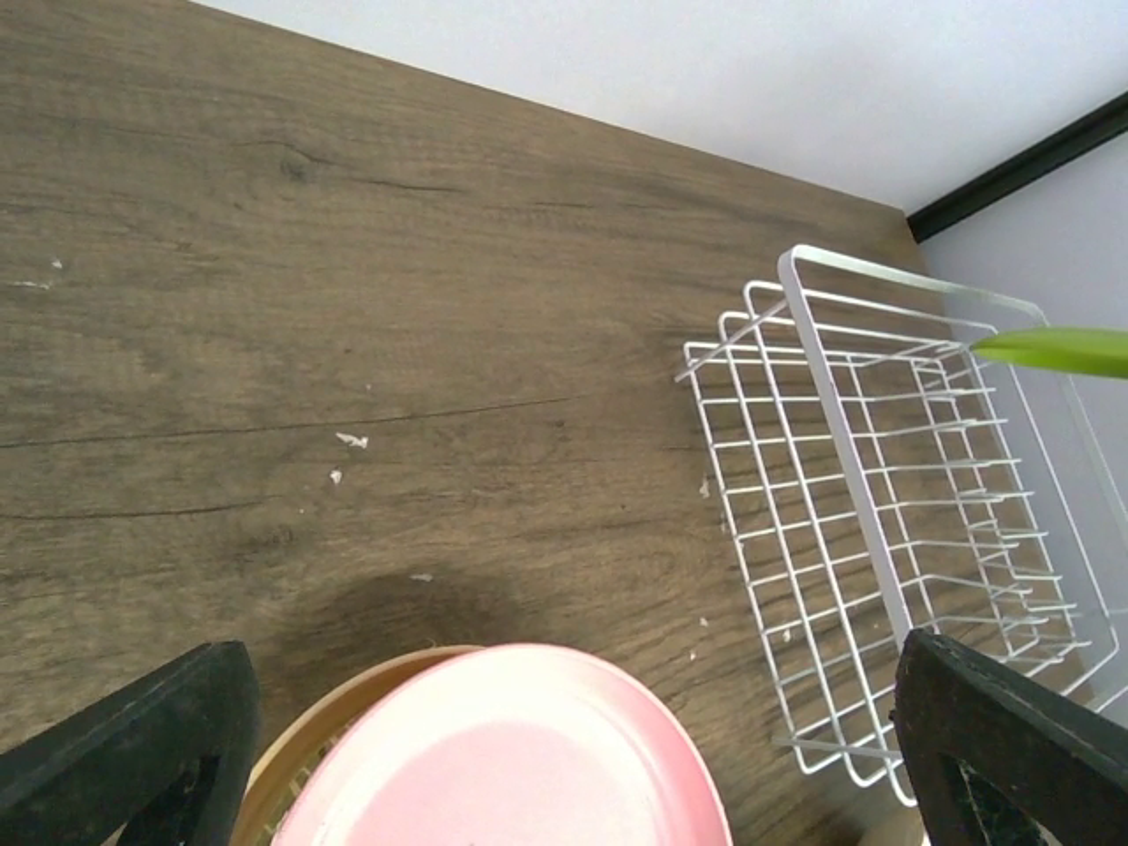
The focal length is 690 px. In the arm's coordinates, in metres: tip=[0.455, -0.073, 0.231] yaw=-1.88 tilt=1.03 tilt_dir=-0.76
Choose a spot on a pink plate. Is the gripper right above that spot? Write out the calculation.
Pink plate: at (522, 744)
Spot straight below the gripper: (236, 728)
Gap right in the image ≈ 0.106 m
Gap up in the image ≈ -0.006 m
Image right, in the arm's axes = (cos(yaw), sin(yaw)) = (cos(-1.88), sin(-1.88)) = (-0.304, -0.953)
Image up, in the arm's axes = (-sin(yaw), cos(yaw)) = (0.953, -0.304)
Move = gap right · image right + gap up · image up = 0.106 · (-0.304, -0.953) + (-0.006) · (0.953, -0.304) = (-0.038, -0.099) m
Target = tip + move = (0.455, -0.073) + (-0.038, -0.099) = (0.417, -0.172) m
Length of the move = √((-0.038)² + (-0.099)²) = 0.106 m
Lined up (within 0.02 m)? 0.106 ≥ 0.02, so no
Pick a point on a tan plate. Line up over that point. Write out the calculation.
Tan plate: at (291, 758)
Spot straight below the gripper: (236, 728)
Gap right in the image ≈ 0.014 m
Gap up in the image ≈ -0.010 m
Image right, in the arm's axes = (cos(yaw), sin(yaw)) = (cos(-1.88), sin(-1.88)) = (-0.304, -0.953)
Image up, in the arm's axes = (-sin(yaw), cos(yaw)) = (0.953, -0.304)
Move = gap right · image right + gap up · image up = 0.014 · (-0.304, -0.953) + (-0.010) · (0.953, -0.304) = (-0.014, -0.010) m
Target = tip + move = (0.455, -0.073) + (-0.014, -0.010) = (0.441, -0.083) m
Length of the move = √((-0.014)² + (-0.010)²) = 0.017 m
Lined up already (within 0.02 m)? 0.017 < 0.02, so yes
